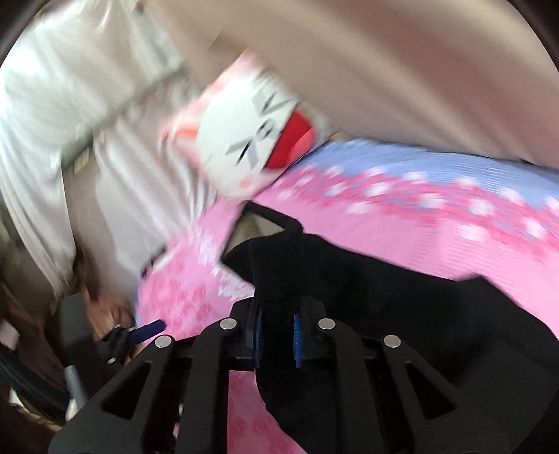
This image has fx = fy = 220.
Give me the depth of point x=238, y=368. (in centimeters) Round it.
Somewhere near 6 centimeters.
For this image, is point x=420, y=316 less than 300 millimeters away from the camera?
yep
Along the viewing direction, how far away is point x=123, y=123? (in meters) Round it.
Looks like 0.45 meters.
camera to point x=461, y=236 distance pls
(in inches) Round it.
Around 7 inches.
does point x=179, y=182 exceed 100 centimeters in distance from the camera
nope
